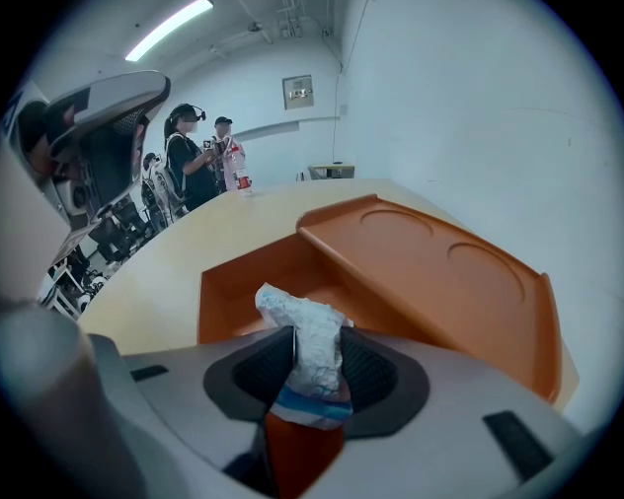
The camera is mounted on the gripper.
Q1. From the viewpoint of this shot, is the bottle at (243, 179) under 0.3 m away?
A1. no

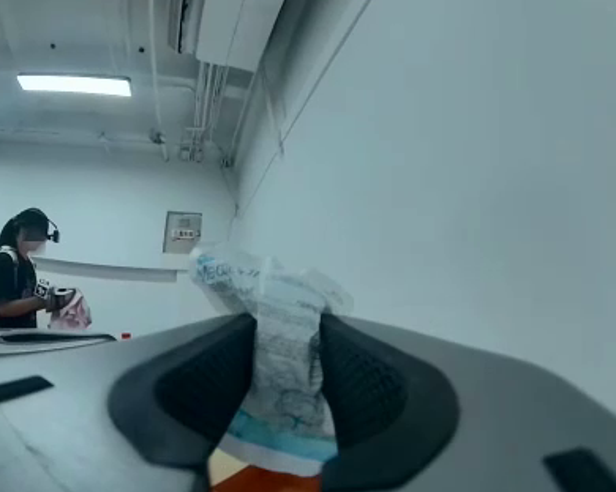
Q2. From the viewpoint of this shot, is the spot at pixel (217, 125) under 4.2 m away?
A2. yes

